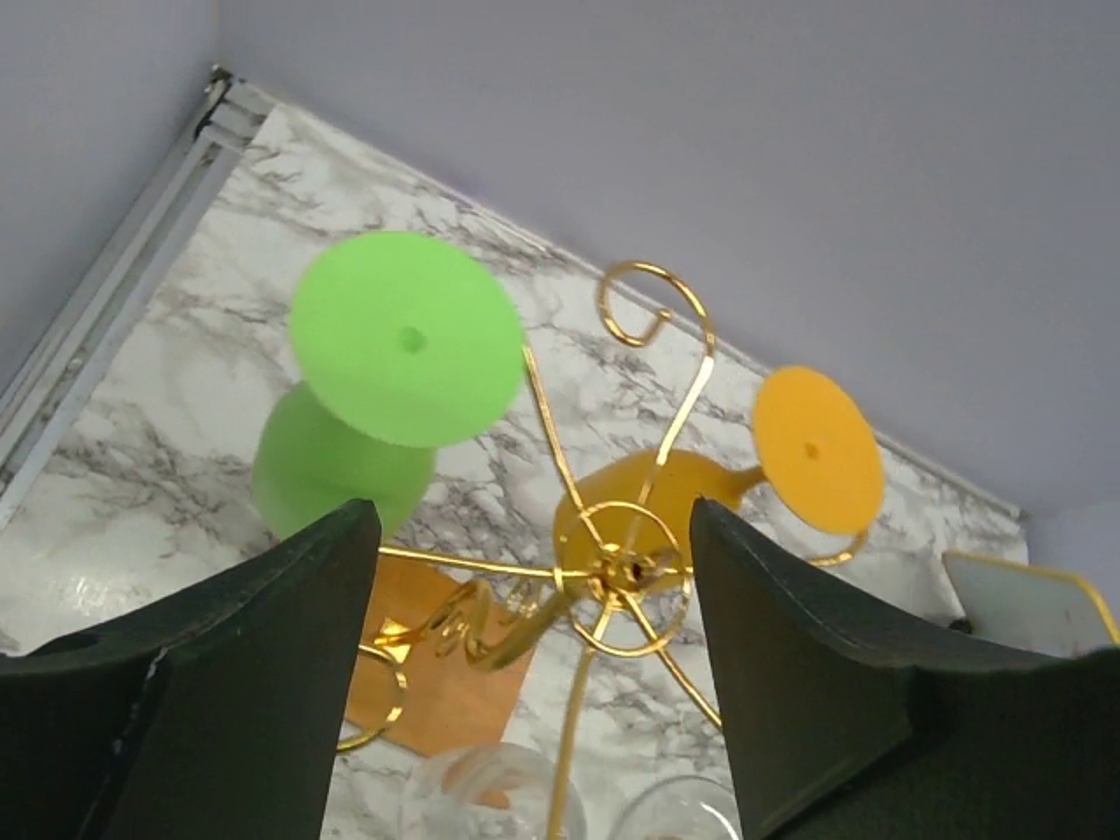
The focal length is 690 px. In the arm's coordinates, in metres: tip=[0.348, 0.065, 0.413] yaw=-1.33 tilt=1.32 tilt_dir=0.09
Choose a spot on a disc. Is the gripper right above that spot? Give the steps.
Disc: at (814, 441)
Going straight down, the gripper lands at: (258, 652)
Error right in the image: about 0.160 m
Error up in the image: about 0.067 m
Image right, in the arm's axes = (cos(yaw), sin(yaw)) = (cos(-1.33), sin(-1.33)) = (0.238, -0.971)
Image up, in the arm's axes = (-sin(yaw), cos(yaw)) = (0.971, 0.238)
Move = error right * image right + error up * image up = 0.160 * (0.238, -0.971) + 0.067 * (0.971, 0.238) = (0.103, -0.139) m
Goal = tip + move = (0.348, 0.065) + (0.103, -0.139) = (0.451, -0.074) m
Length of the move = sqrt(0.103^2 + (-0.139)^2) = 0.173 m
Lined up (within 0.02 m)? 0.173 >= 0.02, so no
